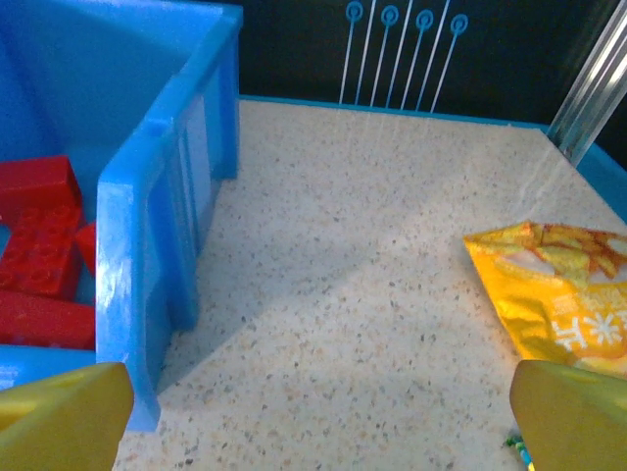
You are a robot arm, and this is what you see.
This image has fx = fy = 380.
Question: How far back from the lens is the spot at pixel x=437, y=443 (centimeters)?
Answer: 17.3

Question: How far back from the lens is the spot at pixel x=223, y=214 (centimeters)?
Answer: 27.1

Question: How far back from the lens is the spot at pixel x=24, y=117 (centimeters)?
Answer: 25.0

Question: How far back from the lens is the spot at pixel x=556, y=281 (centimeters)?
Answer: 21.8

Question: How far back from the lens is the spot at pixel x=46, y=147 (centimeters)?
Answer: 27.3

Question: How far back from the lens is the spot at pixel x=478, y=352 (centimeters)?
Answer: 21.0

